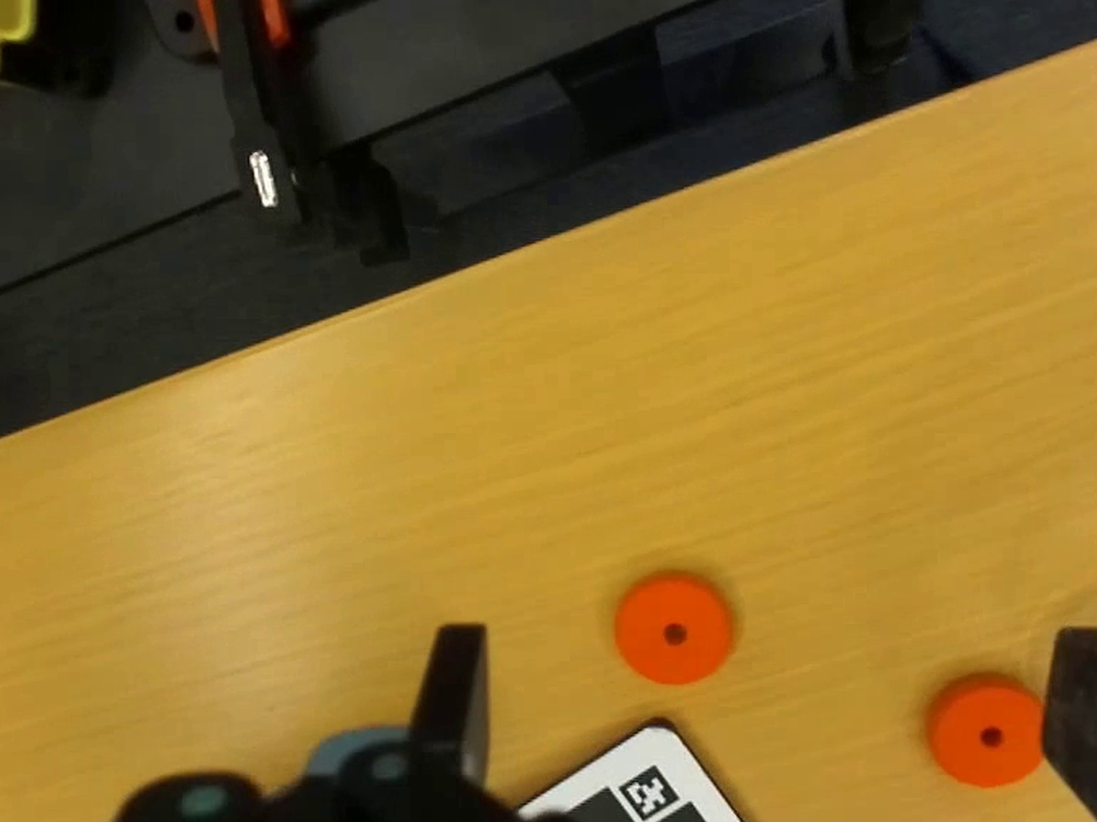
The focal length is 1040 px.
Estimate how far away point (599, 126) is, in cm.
109.0
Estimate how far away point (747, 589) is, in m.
0.340
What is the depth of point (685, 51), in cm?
107.9
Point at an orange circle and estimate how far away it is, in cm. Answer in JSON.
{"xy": [674, 624], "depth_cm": 34.1}
